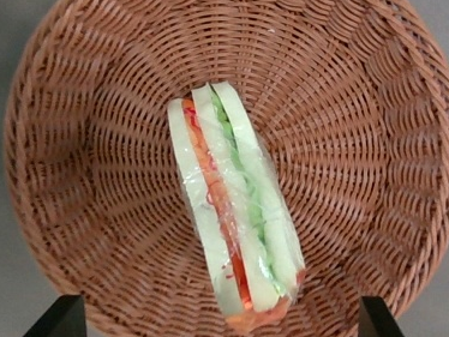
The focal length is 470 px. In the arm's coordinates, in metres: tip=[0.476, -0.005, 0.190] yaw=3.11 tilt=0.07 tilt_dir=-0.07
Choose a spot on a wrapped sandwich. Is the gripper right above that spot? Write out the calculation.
Wrapped sandwich: at (233, 203)
Where the gripper would land: (248, 227)
Gap right in the picture ~ -0.009 m
Gap up in the picture ~ 0.011 m
Picture right, in the arm's axes = (cos(yaw), sin(yaw)) = (cos(3.11), sin(3.11)) = (-1.000, 0.032)
Picture up, in the arm's axes = (-sin(yaw), cos(yaw)) = (-0.032, -1.000)
Move = gap right * picture right + gap up * picture up = -0.009 * (-1.000, 0.032) + 0.011 * (-0.032, -1.000) = (0.009, -0.011) m
Goal = tip + move = (0.476, -0.005) + (0.009, -0.011) = (0.485, -0.016) m
Length of the move = sqrt(0.009**2 + (-0.011)**2) = 0.014 m
Lined up (within 0.02 m)? 0.014 < 0.02, so yes
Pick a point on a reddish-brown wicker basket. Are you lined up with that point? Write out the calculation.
Reddish-brown wicker basket: at (353, 41)
Where the gripper would land: (248, 227)
Gap right in the picture ~ 0.064 m
Gap up in the picture ~ 0.102 m
Picture right, in the arm's axes = (cos(yaw), sin(yaw)) = (cos(3.11), sin(3.11)) = (-1.000, 0.032)
Picture up, in the arm's axes = (-sin(yaw), cos(yaw)) = (-0.032, -1.000)
Move = gap right * picture right + gap up * picture up = 0.064 * (-1.000, 0.032) + 0.102 * (-0.032, -1.000) = (-0.067, -0.100) m
Goal = tip + move = (0.476, -0.005) + (-0.067, -0.100) = (0.409, -0.105) m
Length of the move = sqrt((-0.067)**2 + (-0.100)**2) = 0.120 m
Lined up (within 0.02 m)? 0.120 >= 0.02, so no
